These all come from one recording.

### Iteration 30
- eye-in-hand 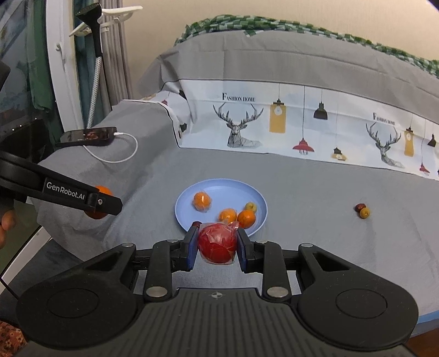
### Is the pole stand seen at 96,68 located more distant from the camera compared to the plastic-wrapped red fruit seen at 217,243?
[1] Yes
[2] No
[1] Yes

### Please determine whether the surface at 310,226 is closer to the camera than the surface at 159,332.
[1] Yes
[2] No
[2] No

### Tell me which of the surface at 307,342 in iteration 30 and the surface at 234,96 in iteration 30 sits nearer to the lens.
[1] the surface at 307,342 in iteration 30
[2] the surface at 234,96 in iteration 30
[1] the surface at 307,342 in iteration 30

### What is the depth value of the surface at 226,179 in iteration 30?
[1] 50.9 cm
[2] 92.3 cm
[1] 50.9 cm


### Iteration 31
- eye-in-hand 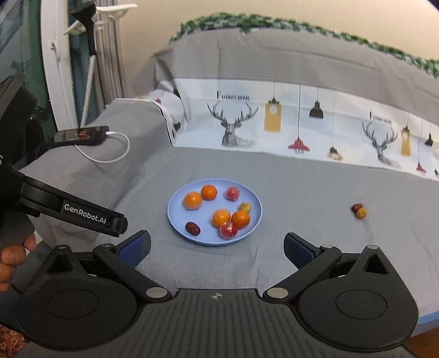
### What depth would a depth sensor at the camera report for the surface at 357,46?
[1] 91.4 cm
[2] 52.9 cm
[2] 52.9 cm

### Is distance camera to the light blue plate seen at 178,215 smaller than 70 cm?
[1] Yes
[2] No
[1] Yes


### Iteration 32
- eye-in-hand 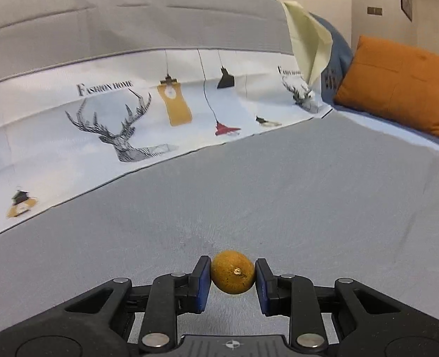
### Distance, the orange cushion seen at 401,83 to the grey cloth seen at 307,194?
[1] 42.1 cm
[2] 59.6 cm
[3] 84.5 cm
[3] 84.5 cm

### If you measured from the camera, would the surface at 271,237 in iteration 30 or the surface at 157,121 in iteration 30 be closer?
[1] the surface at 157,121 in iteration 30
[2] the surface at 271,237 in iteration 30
[2] the surface at 271,237 in iteration 30

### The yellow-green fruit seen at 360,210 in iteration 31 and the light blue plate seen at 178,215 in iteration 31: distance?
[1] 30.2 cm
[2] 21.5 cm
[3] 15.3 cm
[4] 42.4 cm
[4] 42.4 cm

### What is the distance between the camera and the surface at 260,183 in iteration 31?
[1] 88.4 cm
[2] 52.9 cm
[2] 52.9 cm

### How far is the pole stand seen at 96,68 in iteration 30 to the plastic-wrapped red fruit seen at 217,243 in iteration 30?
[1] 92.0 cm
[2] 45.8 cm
[1] 92.0 cm

